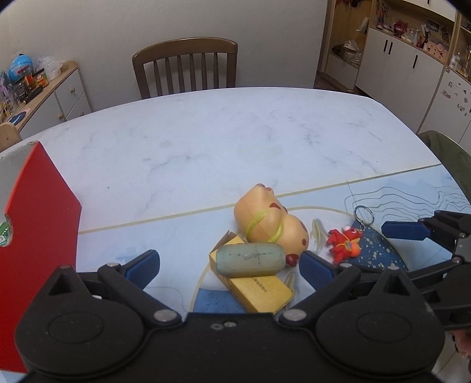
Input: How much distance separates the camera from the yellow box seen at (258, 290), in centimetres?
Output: 15.2 centimetres or so.
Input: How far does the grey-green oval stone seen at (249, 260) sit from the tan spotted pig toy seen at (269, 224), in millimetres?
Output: I'd say 37 millimetres.
